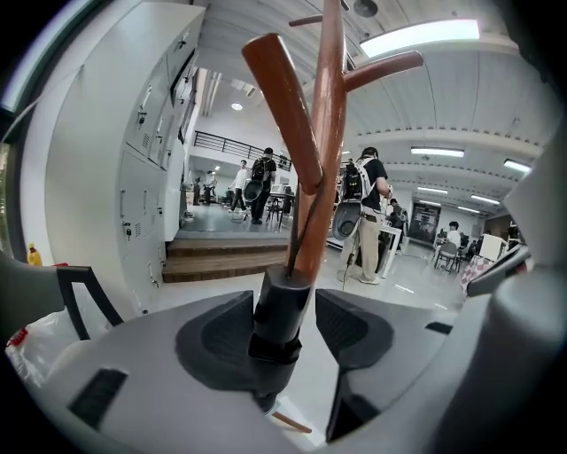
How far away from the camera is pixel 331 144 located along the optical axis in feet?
0.300

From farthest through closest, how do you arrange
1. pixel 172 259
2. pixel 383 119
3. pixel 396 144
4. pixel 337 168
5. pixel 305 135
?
pixel 396 144
pixel 383 119
pixel 172 259
pixel 337 168
pixel 305 135

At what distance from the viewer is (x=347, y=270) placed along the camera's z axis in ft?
5.202

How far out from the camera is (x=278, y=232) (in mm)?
2338

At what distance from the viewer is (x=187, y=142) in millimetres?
4198

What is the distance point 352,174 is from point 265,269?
1.434 meters

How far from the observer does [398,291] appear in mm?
1325

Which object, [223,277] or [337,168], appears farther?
[223,277]

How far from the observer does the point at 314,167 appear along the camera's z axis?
0.265 feet

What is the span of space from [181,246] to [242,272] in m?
0.737

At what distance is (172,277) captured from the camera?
3.036ft

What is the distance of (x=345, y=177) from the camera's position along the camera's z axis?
135.7cm

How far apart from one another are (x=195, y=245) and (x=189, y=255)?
6.02 inches

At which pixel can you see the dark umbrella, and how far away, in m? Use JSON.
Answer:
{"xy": [281, 307], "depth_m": 0.079}

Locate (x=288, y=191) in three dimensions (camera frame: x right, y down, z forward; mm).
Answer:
(126, -803, 3050)

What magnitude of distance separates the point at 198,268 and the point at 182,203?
1328mm

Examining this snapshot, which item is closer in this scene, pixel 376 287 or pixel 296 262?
pixel 296 262

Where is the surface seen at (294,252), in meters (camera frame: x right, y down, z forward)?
(0.009, 0.021, 0.107)
